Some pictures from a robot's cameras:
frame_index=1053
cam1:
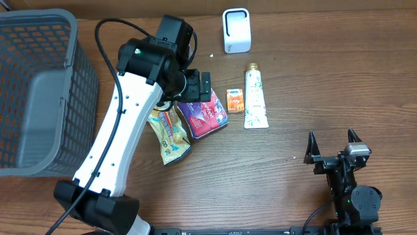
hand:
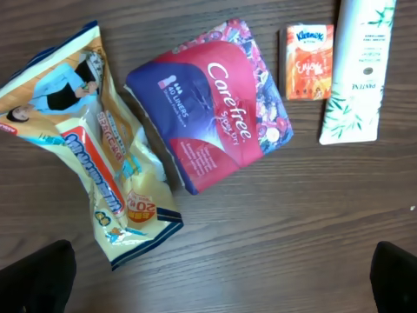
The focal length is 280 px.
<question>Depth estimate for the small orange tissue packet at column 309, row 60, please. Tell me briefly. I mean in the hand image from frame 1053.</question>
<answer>Roughly 11.4 in from the viewpoint.</answer>
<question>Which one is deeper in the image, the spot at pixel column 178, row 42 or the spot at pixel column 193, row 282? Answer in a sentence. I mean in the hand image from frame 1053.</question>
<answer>The spot at pixel column 193, row 282 is the more distant one.</answer>
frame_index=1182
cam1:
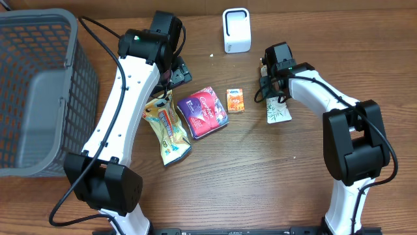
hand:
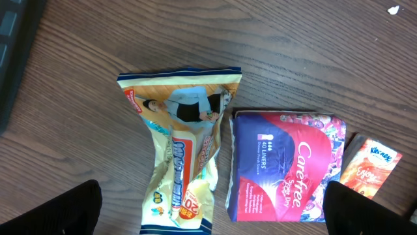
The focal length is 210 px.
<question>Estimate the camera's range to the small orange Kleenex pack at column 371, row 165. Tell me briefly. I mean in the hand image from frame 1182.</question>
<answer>10.3 in from the camera.</answer>
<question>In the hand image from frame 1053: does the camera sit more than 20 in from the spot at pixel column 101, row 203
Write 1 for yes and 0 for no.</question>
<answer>0</answer>
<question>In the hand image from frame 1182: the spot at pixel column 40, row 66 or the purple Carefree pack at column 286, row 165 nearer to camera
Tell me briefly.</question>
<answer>Looks like the purple Carefree pack at column 286, row 165.</answer>
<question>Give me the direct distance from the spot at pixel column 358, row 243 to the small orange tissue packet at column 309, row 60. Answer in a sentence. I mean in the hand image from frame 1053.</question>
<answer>It comes to 10.2 in.</answer>
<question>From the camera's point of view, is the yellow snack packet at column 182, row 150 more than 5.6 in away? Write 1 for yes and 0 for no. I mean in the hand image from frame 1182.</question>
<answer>1</answer>
